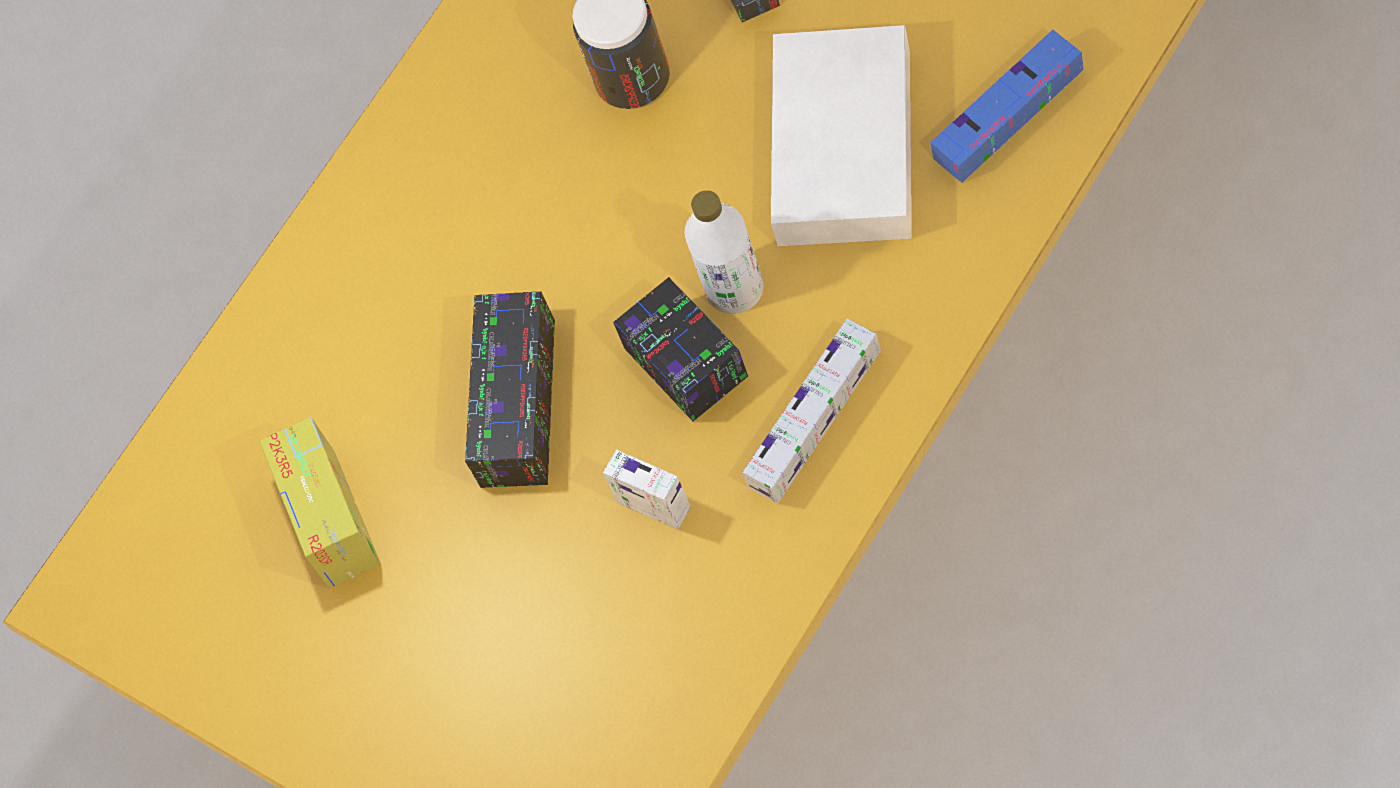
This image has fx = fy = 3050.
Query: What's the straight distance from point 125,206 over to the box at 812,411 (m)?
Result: 1.40 m.
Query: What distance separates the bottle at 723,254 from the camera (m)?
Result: 3.14 m.
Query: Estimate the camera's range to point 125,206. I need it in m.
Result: 4.18 m.
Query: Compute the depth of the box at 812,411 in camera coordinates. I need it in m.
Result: 3.16 m.
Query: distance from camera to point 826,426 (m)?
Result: 3.18 m.
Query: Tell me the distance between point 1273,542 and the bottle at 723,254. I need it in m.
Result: 0.94 m.
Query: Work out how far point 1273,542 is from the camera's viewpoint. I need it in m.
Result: 3.71 m.
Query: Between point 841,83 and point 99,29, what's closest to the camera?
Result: Point 841,83.
